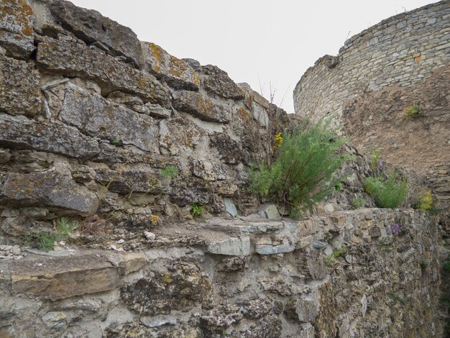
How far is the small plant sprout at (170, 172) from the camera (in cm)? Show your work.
Edge pixels: (160, 171), (178, 171)
True size ≈ 9.5 cm
Apparent size = 178 - 160 = 18 px
Focal length ≈ 330 px
Depth = focal length × true size / apparent size = 330 × 9.5 / 18 = 174.2 cm
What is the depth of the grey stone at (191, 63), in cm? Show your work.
Edge pixels: (183, 58), (199, 71)
True size ≈ 13.1 cm
Apparent size = √((199 - 183)² + (71 - 58)²) = 21 px
Depth = focal length × true size / apparent size = 330 × 13.1 / 21 = 205.9 cm
